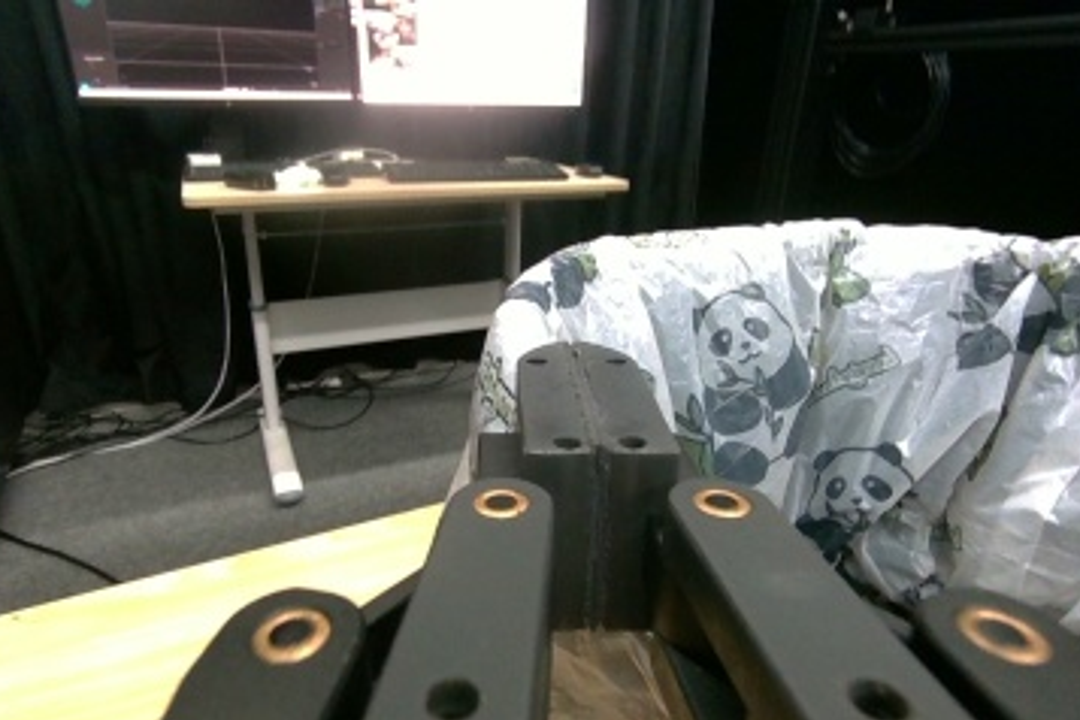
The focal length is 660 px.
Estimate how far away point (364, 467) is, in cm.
169.5
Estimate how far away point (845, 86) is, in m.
1.310
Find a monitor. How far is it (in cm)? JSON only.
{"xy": [222, 52], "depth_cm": 148.3}
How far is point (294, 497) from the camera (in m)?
1.539
